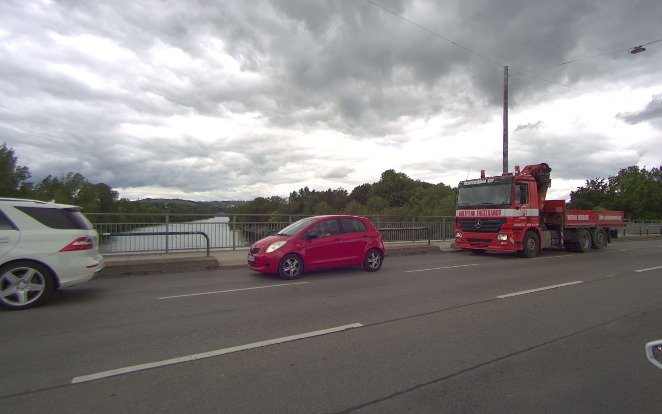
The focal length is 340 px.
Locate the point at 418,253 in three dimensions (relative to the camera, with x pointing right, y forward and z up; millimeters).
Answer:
(3202, 12778, -1584)

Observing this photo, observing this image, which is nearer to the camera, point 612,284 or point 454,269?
point 612,284

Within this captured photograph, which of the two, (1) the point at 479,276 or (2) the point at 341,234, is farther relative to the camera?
(2) the point at 341,234

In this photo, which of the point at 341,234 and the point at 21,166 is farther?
the point at 21,166

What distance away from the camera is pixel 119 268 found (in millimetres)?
8366

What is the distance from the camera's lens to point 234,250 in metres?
11.8

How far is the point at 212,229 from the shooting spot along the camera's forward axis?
40.6 ft

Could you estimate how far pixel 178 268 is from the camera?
9012 mm

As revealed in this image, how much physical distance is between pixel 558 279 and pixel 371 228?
4.42 metres

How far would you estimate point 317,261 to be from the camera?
27.6ft

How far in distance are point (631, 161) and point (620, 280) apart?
92.5 metres

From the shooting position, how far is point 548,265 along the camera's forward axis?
933 centimetres

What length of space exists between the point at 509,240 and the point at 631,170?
295 feet

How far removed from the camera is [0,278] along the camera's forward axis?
5.33 m

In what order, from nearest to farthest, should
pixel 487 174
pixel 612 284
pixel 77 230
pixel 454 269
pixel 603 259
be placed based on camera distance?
1. pixel 77 230
2. pixel 612 284
3. pixel 454 269
4. pixel 603 259
5. pixel 487 174

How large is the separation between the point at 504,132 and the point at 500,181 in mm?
10159

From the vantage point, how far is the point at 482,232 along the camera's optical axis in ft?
41.7

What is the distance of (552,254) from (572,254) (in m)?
0.61

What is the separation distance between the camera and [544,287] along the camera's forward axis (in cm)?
649

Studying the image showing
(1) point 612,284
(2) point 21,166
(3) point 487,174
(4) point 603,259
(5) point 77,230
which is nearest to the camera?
(5) point 77,230

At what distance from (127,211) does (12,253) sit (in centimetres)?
590

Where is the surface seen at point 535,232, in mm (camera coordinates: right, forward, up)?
(7774, 13080, -847)

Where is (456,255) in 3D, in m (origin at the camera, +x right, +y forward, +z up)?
(4.23, 11.67, -1.52)
